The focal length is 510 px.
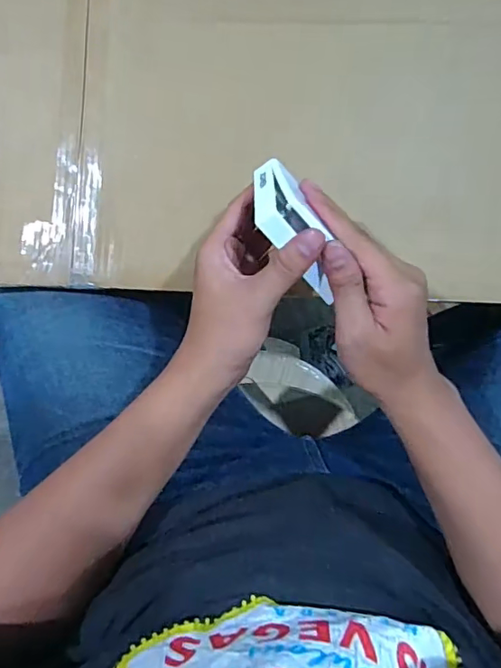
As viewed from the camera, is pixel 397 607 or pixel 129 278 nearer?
pixel 397 607

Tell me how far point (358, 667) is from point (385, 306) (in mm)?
194

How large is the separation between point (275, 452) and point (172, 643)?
0.600 feet

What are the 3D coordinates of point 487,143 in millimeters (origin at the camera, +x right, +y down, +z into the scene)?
(235, -191, 499)

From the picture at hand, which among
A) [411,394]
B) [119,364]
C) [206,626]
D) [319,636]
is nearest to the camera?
[319,636]

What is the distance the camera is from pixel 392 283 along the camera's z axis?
335 millimetres

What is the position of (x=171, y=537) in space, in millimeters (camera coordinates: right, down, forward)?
(-57, 141, 384)

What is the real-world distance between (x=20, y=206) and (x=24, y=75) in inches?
5.24

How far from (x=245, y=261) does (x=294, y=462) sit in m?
0.180

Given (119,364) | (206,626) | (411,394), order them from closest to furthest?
(206,626)
(411,394)
(119,364)

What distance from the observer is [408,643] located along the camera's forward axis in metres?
0.309

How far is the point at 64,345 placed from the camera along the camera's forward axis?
48.6 cm

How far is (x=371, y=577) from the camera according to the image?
0.346 m

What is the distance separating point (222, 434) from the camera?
480mm

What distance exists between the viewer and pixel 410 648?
0.308 metres

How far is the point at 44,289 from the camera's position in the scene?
49.8 centimetres

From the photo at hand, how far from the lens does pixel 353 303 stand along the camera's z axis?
0.339 metres

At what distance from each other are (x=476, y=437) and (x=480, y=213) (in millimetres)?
247

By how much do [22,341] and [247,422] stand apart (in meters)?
0.231

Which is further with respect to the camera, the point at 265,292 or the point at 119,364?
the point at 119,364

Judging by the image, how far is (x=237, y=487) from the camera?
0.429 metres

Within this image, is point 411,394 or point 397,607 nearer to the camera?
point 397,607

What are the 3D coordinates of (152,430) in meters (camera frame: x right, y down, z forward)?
(-0.067, 0.063, 0.358)
